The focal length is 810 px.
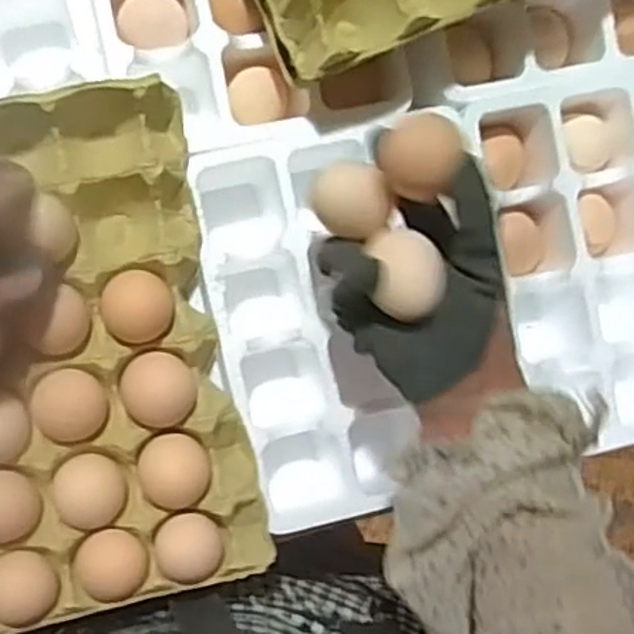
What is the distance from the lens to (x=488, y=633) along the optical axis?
39.6 cm

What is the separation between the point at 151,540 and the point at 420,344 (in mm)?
190

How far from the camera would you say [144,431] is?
1.508ft

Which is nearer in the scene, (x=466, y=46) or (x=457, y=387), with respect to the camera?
(x=457, y=387)

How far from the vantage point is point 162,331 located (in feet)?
1.520

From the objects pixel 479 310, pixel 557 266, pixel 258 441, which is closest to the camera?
pixel 479 310

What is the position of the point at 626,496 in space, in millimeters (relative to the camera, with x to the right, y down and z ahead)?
(591, 353, 1593)

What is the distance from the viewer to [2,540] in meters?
0.431

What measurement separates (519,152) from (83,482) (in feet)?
1.212

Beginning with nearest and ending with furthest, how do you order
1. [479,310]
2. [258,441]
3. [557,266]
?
[479,310], [258,441], [557,266]

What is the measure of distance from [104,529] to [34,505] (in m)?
0.042

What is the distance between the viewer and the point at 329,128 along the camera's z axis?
525 millimetres

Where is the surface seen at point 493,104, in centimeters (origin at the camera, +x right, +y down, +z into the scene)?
(11.1, -13.3, 55.0)

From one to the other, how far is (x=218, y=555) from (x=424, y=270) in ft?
0.659

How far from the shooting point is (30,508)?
44.2 centimetres

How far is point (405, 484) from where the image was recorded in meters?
0.433

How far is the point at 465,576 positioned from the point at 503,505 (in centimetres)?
6.0

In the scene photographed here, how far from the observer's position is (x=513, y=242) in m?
0.600

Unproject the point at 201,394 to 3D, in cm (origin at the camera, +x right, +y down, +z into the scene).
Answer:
(-6.8, 4.6, 46.5)

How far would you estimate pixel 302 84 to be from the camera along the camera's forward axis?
1.637ft

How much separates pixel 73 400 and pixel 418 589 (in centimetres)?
21.7

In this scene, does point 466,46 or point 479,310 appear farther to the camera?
point 466,46

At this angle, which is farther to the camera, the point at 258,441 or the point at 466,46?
the point at 466,46
